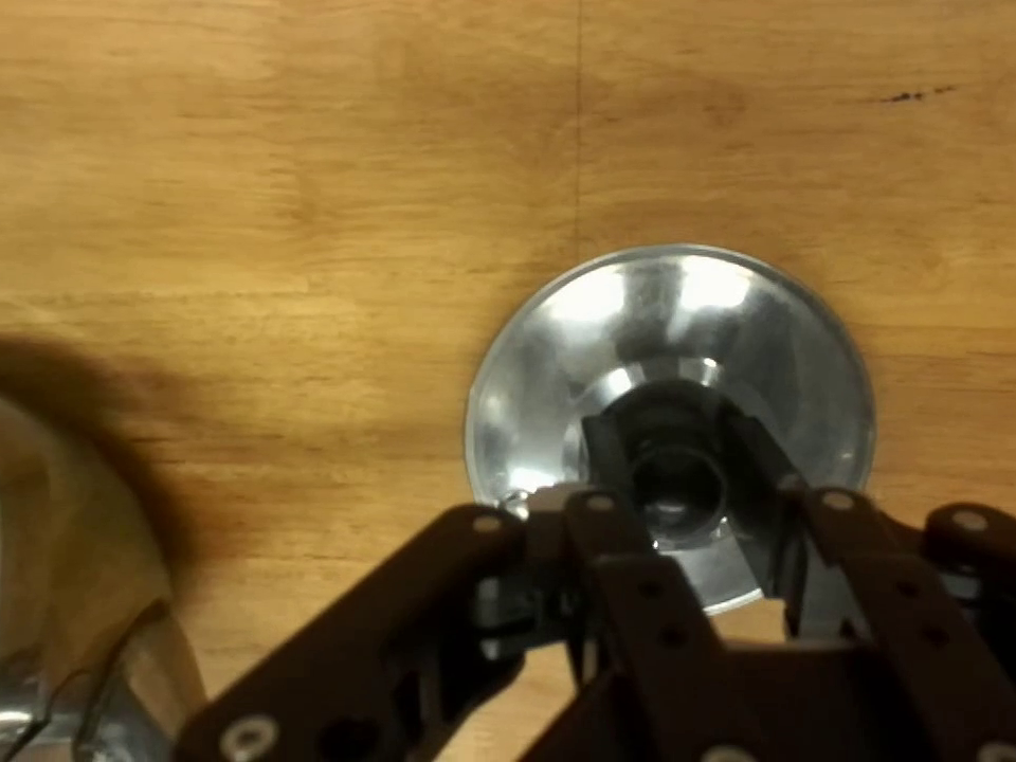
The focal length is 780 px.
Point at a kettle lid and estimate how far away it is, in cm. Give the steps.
Pixel: (530, 392)
Edges: (473, 382), (861, 360)
Size in the image = sqrt((861 - 473)^2 + (382 - 360)^2) = 389 px
True size ≈ 9.0 cm
Depth = focal length * true size / size in the image = 780 * 9.0 / 389 = 18.0 cm
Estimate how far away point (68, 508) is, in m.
0.161
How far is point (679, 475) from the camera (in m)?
0.163
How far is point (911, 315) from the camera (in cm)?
18.1
